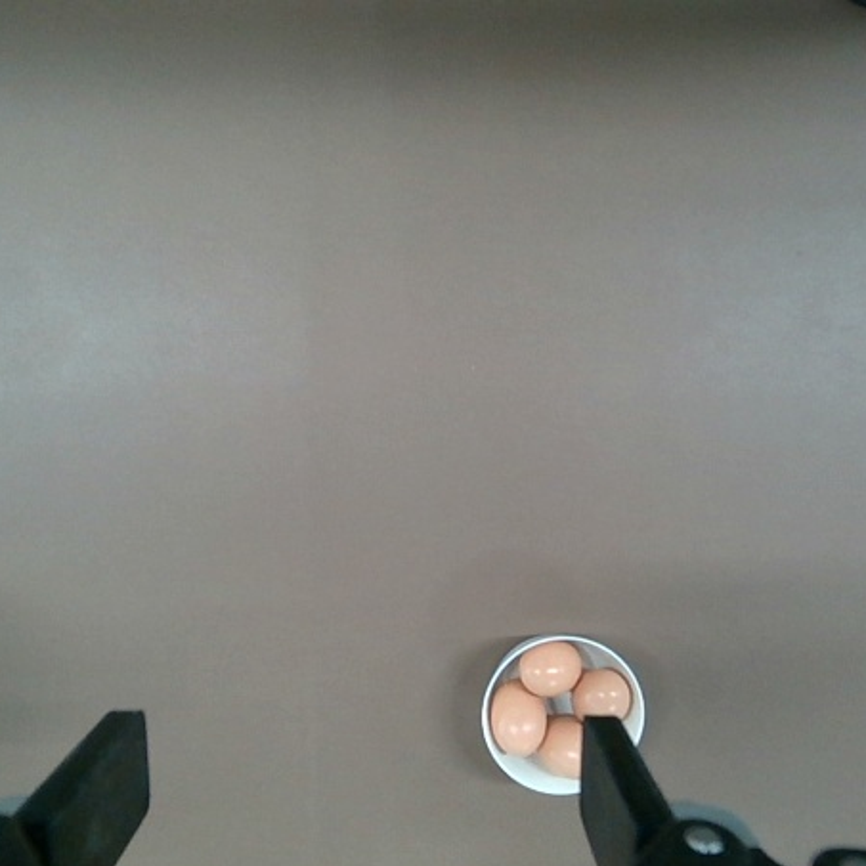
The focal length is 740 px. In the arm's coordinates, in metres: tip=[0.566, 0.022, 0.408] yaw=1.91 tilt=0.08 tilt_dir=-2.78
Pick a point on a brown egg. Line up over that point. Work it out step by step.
Brown egg: at (549, 668)
Where the gripper would land: (402, 523)
Gap right in the image ≈ 0.104 m
Gap up in the image ≈ -0.101 m
Image right, in the arm's axes = (cos(yaw), sin(yaw)) = (cos(1.91), sin(1.91)) = (-0.333, 0.943)
Image up, in the arm's axes = (-sin(yaw), cos(yaw)) = (-0.943, -0.333)
Move = gap right × image right + gap up × image up = 0.104 × (-0.333, 0.943) + (-0.101) × (-0.943, -0.333) = (0.061, 0.132) m
Goal = tip + move = (0.566, 0.022) + (0.061, 0.132) = (0.627, 0.154) m
Distance to move = √(0.061² + 0.132²) = 0.145 m
Lined up before the move (within 0.02 m)? 0.145 ≥ 0.02, so no
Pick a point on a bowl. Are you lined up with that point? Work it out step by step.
Bowl: at (526, 773)
Where the gripper would land: (402, 523)
Gap right in the image ≈ 0.088 m
Gap up in the image ≈ -0.181 m
Image right, in the arm's axes = (cos(yaw), sin(yaw)) = (cos(1.91), sin(1.91)) = (-0.333, 0.943)
Image up, in the arm's axes = (-sin(yaw), cos(yaw)) = (-0.943, -0.333)
Move = gap right × image right + gap up × image up = 0.088 × (-0.333, 0.943) + (-0.181) × (-0.943, -0.333) = (0.141, 0.143) m
Goal = tip + move = (0.566, 0.022) + (0.141, 0.143) = (0.707, 0.165) m
Distance to move = √(0.141² + 0.143²) = 0.201 m
Lined up (within 0.02 m)? 0.201 ≥ 0.02, so no
